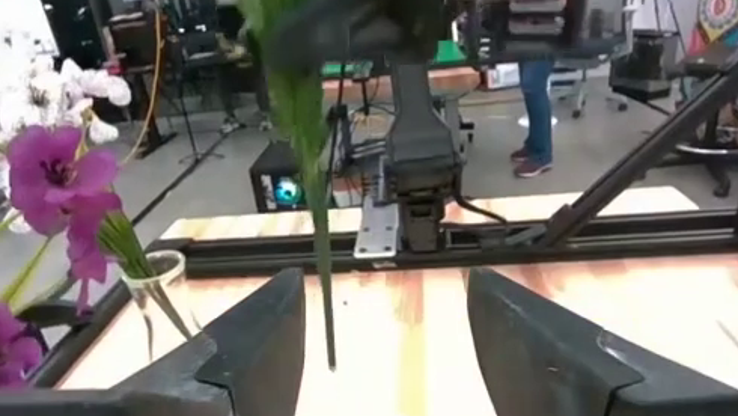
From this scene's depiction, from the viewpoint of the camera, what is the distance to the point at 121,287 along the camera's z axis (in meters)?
0.586

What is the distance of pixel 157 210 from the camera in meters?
3.011

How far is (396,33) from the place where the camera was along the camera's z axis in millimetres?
185

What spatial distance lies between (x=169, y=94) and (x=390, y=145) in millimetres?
4045

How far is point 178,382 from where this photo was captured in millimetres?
59

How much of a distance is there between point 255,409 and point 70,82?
0.212 m

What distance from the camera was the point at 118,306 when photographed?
566mm

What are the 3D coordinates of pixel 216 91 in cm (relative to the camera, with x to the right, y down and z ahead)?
(-130.6, -99.3, 407.5)

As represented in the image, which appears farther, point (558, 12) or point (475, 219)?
point (475, 219)

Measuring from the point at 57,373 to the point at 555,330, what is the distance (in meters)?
0.536

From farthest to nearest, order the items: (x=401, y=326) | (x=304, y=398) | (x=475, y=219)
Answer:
(x=475, y=219), (x=401, y=326), (x=304, y=398)

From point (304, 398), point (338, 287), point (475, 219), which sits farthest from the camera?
point (475, 219)

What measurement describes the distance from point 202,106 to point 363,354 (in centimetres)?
405.6

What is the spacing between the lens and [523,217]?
67.3 cm

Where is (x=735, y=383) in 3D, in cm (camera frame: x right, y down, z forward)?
(28.2, 13.6, 38.9)

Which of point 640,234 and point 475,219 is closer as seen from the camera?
point 640,234

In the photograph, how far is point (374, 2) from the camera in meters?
0.172

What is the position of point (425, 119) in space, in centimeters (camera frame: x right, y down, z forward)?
(6.1, -9.7, 54.0)

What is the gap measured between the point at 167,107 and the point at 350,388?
421.7 centimetres

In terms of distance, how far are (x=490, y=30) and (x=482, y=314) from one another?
0.479 ft

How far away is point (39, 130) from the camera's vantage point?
16.5 cm

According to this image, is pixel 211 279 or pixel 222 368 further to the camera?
pixel 211 279

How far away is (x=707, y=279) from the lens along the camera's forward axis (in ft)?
1.683
